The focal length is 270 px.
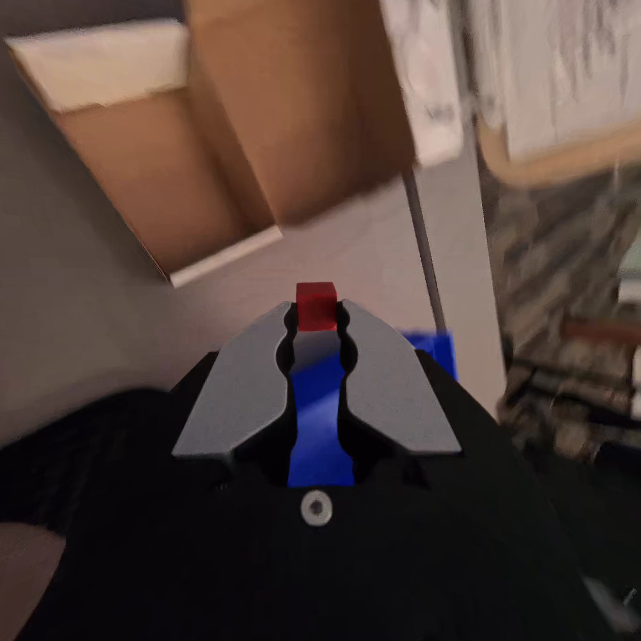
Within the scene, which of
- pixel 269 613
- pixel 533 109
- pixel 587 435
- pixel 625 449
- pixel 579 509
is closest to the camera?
pixel 269 613

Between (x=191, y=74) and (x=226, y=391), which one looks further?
(x=191, y=74)

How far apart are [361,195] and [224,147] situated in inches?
5.07

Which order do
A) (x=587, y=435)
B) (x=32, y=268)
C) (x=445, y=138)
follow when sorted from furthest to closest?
(x=587, y=435) → (x=445, y=138) → (x=32, y=268)

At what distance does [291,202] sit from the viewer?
0.240 metres

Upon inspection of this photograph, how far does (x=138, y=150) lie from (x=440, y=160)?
1.304 ft

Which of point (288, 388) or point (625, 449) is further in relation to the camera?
point (625, 449)

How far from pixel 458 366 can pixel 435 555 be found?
530 millimetres

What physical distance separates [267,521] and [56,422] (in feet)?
0.907

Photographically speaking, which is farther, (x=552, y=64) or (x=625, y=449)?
(x=625, y=449)

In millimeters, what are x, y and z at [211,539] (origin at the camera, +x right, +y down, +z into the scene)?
(-19, 38, 46)

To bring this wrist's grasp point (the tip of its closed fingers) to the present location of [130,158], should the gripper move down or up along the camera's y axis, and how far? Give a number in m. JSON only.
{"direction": "up", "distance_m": 0.130}

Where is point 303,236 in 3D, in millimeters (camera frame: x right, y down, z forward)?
(-19, -99, 317)

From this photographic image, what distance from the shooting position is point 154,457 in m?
0.062

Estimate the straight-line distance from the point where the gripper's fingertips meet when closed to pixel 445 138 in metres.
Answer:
0.418

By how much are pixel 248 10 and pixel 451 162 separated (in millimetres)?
350

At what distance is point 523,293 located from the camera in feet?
6.682

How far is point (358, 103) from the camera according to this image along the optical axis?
8.58 inches

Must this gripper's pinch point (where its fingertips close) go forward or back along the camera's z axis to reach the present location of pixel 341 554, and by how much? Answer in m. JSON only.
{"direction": "back", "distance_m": 0.101}

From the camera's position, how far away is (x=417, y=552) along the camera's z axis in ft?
0.146

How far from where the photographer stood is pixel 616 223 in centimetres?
284.8

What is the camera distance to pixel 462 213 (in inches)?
17.97

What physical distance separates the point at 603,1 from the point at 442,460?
33.7 cm

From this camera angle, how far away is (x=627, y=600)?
8.447 ft

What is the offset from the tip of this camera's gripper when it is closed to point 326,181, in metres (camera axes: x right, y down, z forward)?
(0.007, -0.117, 0.093)

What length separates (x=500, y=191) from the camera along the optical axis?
172.2cm

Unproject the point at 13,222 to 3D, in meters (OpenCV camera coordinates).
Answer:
(-0.227, -0.072, 0.199)
